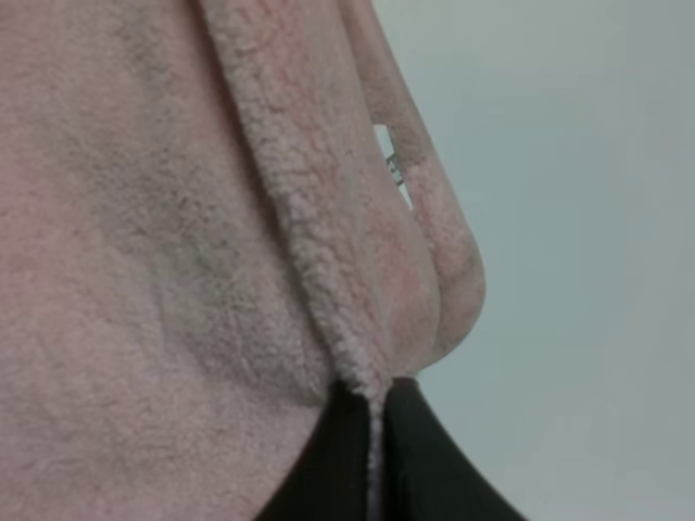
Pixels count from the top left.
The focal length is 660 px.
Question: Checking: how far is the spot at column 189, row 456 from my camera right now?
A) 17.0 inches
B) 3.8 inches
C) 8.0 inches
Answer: C) 8.0 inches

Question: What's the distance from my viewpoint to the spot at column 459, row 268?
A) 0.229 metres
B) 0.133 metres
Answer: A) 0.229 metres

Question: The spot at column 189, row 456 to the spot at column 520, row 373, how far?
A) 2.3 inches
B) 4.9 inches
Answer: B) 4.9 inches

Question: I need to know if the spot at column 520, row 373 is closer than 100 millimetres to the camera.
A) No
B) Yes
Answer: A) No

